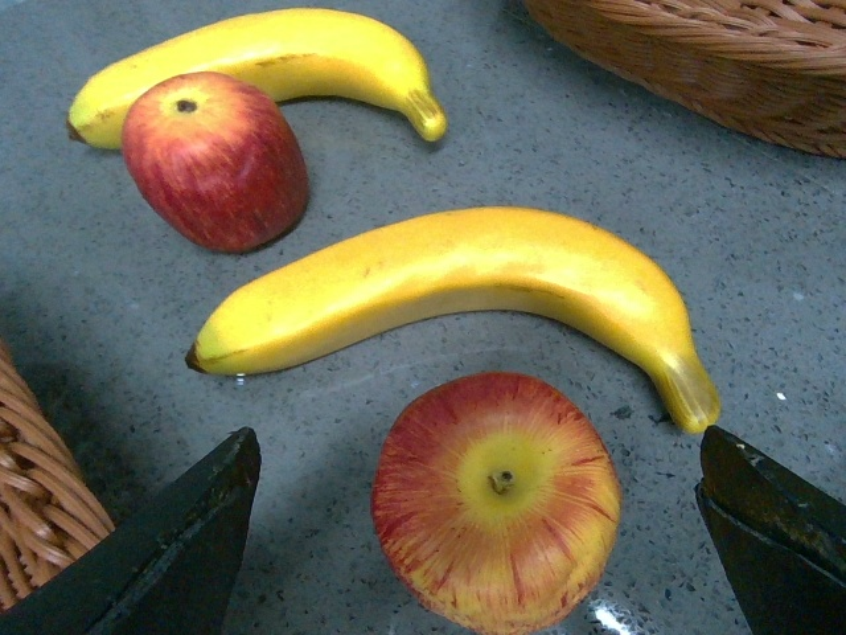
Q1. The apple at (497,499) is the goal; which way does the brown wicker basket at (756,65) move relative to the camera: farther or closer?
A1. closer

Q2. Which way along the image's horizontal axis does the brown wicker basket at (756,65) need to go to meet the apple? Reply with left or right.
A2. left

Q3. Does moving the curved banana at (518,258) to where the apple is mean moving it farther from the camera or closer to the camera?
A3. closer

